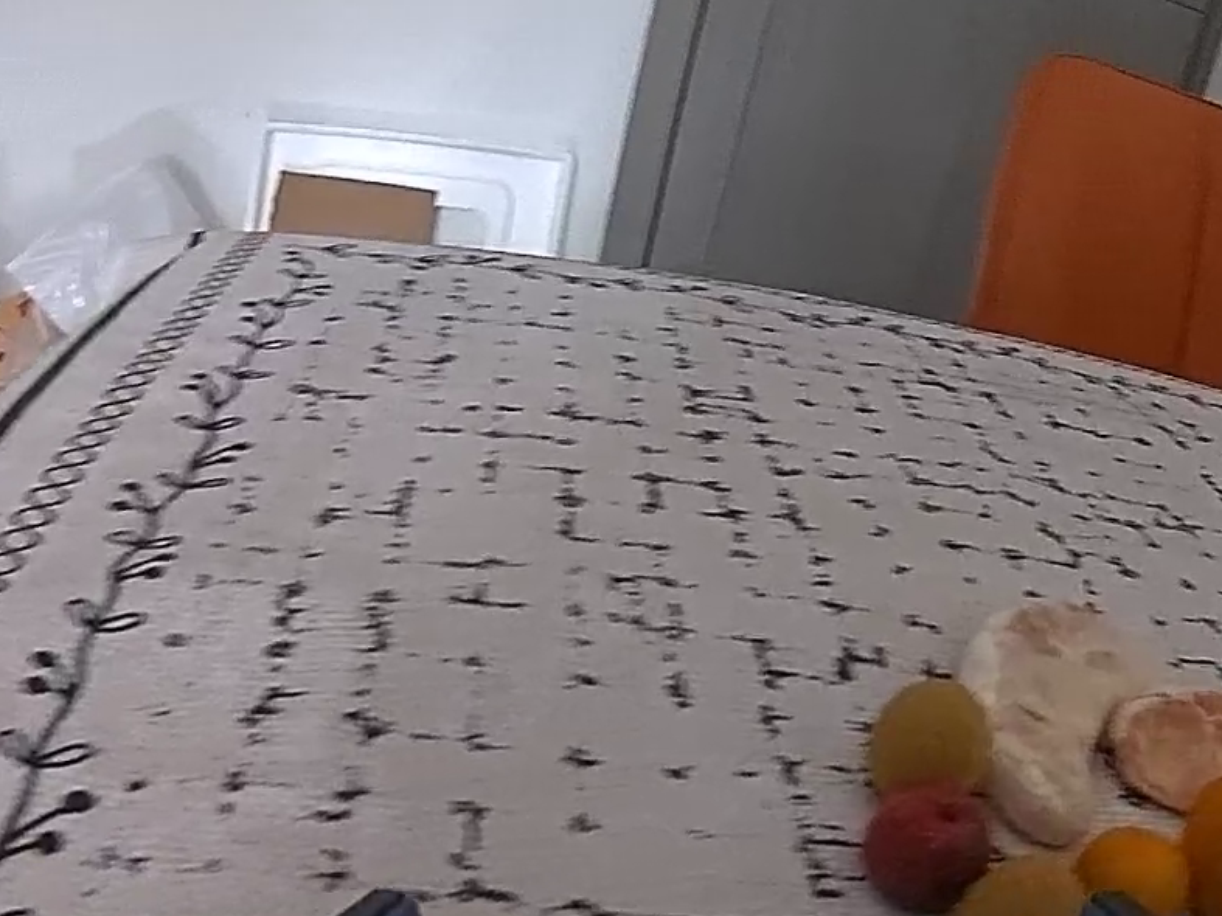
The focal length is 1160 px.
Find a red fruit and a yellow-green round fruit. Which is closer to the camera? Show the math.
Red fruit: at (924, 846), depth ≈ 21.5 cm
Yellow-green round fruit: at (933, 727), depth ≈ 23.8 cm
Depths: 21.5 < 23.8
Closer: red fruit
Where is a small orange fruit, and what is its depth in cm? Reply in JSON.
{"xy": [1132, 860], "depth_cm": 22.0}
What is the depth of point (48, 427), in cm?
28.6
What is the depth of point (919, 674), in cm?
28.8
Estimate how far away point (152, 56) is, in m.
1.389
